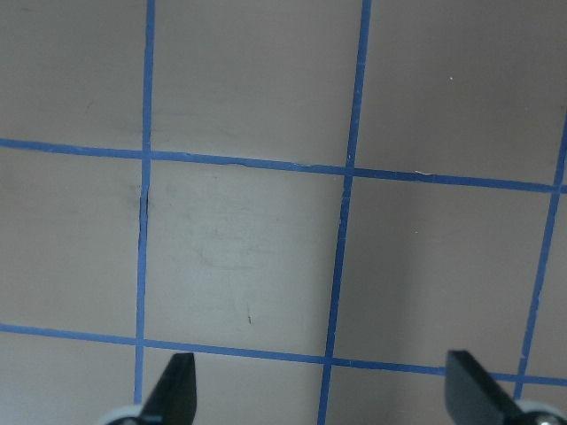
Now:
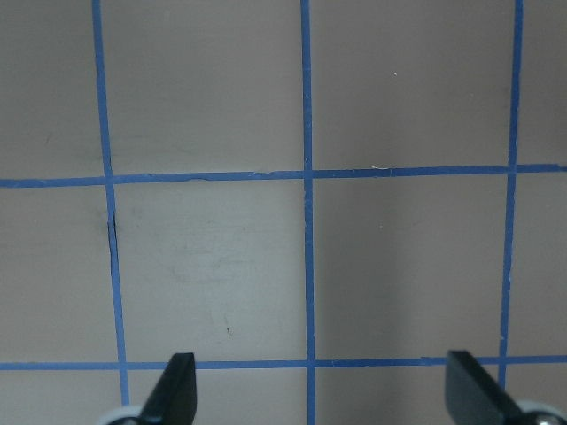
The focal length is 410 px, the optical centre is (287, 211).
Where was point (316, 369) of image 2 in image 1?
[333, 367]
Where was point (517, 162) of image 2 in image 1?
[563, 182]
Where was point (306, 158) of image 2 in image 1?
[349, 155]
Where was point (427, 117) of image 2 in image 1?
[478, 126]
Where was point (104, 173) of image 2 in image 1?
[143, 147]
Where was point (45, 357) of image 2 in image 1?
[63, 325]
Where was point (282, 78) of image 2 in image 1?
[334, 70]
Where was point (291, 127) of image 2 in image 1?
[337, 122]
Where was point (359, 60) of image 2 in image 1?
[416, 60]
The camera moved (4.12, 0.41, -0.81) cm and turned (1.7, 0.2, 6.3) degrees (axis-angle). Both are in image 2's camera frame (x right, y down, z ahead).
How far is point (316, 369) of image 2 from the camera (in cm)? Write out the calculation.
Match in image 1: (333, 367)
Lens distortion: small
Corrected for the turn = (333, 367) rotated by (-1.7, -0.2, -6.3) degrees = (350, 375)
Shift in x = 350 - 316 = 34 px
Pixels from centre = 350 - 287 = 63 px
Depth = (focal length * move right - pixels from centre * move ahead) / shift = (410 * 4.12 - 63 * (-0.81)) / 34 = (1689.2 - (-51.03)) / 34 = 1740.23 / 34 = 51.2 cm
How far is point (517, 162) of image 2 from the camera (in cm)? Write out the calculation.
Match in image 1: (563, 182)
Lens distortion: small
Corrected for the turn = (563, 182) rotated by (-1.7, -0.2, -6.3) degrees = (556, 164)
Shift in x = 556 - 517 = 39 px
Pixels from centre = 556 - 287 = 269 px
Depth = (focal length * move right - pixels from centre * move ahead) / shift = (410 * 4.12 - 269 * (-0.81)) / 39 = (1689.2 - (-217.89)) / 39 = 1907.09 / 39 = 48.9 cm
